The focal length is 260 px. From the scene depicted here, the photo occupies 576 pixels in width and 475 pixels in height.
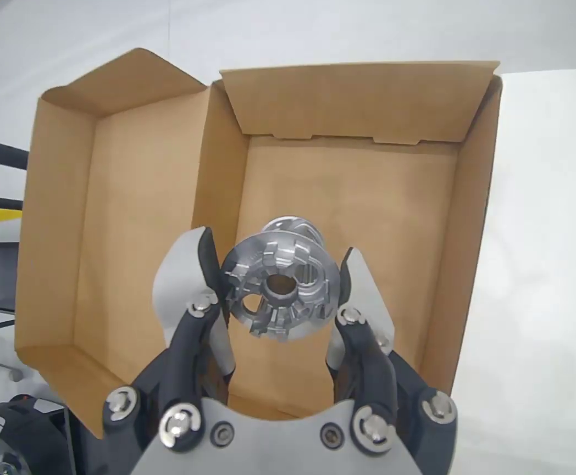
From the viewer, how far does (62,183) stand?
29.9 cm

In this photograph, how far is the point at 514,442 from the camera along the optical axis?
8.46 inches

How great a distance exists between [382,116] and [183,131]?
16.9 centimetres

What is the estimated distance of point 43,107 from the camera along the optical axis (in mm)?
278

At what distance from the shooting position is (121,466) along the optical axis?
0.177 feet

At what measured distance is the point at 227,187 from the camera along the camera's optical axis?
0.26 meters

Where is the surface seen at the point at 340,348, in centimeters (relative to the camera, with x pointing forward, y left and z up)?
(9.0, -1.8, -3.8)

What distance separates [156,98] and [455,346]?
12.85 inches

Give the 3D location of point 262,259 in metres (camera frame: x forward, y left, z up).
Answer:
(0.118, 0.011, -0.010)

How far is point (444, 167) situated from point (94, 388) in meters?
0.40

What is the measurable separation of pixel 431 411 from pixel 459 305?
141 millimetres

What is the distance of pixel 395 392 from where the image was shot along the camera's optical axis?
0.07 metres

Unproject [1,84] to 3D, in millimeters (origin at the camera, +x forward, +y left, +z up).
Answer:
(1105, 1425, 783)

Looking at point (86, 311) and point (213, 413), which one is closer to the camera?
point (213, 413)

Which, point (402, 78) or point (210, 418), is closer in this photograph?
point (210, 418)

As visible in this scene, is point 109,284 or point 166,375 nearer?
point 166,375

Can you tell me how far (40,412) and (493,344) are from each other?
1.92m

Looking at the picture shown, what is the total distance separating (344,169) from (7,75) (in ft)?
5.95

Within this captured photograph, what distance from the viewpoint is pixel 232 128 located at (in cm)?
25.6

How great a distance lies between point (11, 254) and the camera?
4.042ft

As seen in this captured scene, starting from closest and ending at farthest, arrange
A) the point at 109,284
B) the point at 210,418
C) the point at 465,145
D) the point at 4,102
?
the point at 210,418, the point at 465,145, the point at 109,284, the point at 4,102

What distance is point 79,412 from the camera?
8.32 inches

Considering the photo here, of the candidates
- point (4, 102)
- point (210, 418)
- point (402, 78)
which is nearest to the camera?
point (210, 418)
